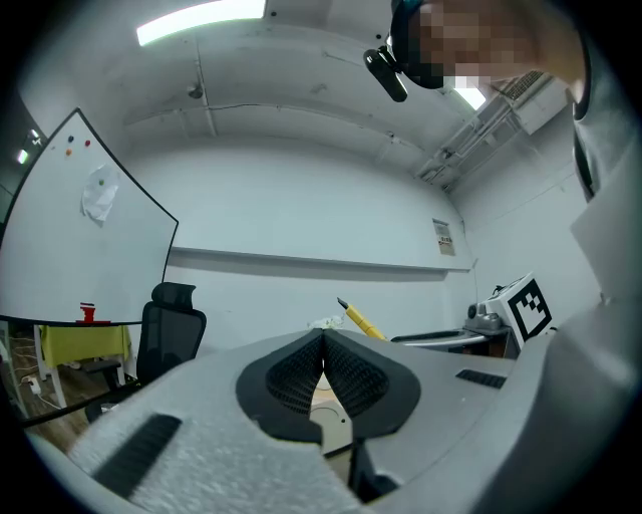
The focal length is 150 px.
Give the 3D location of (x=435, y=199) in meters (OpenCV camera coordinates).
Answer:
(1.931, -0.946, 2.105)

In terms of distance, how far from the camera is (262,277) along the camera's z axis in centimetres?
128.3

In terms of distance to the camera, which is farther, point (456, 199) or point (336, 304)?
point (456, 199)

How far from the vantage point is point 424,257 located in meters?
1.64

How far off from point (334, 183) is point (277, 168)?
657 millimetres

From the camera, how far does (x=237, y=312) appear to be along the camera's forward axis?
1.15 m

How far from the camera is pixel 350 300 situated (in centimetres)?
141.5

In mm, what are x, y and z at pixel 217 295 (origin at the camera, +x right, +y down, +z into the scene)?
(-904, 351, 1147)

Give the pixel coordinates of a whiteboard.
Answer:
[84,240]

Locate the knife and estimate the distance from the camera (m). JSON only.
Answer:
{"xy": [361, 322], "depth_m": 0.179}

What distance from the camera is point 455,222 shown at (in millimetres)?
2102

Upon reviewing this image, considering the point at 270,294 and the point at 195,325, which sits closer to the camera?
the point at 195,325

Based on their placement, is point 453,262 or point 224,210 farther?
point 453,262

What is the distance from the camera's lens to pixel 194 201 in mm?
1174

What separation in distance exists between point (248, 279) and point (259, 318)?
35.3cm

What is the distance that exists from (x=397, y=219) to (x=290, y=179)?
4.330 ft

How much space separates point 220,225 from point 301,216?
2.436 ft

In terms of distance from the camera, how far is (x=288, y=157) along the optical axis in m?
1.58

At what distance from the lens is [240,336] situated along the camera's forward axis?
1.10m
